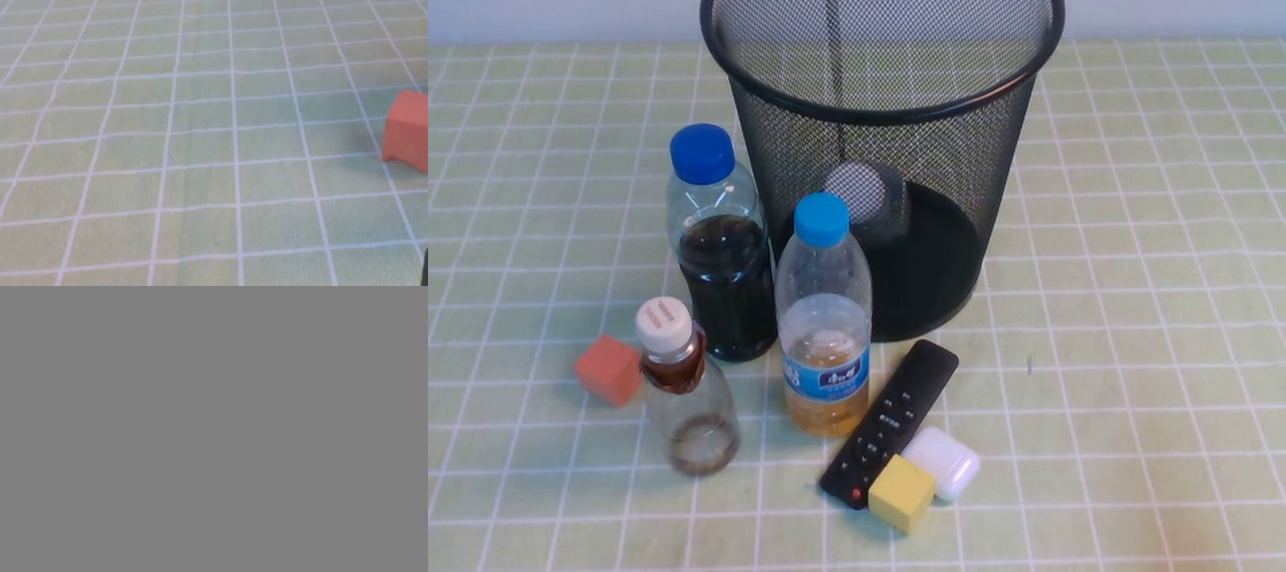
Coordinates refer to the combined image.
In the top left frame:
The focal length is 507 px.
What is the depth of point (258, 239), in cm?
28.7
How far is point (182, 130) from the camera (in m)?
0.37
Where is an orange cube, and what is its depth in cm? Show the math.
Location: (419, 131)
Endpoints: (409, 164), (425, 95)
Size in the image = √((425 − 409)² + (164 − 95)²) = 71 px
True size ≈ 4.5 cm
Depth = focal length × true size / size in the image = 507 × 4.5 / 71 = 32.1 cm
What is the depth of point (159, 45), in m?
0.47
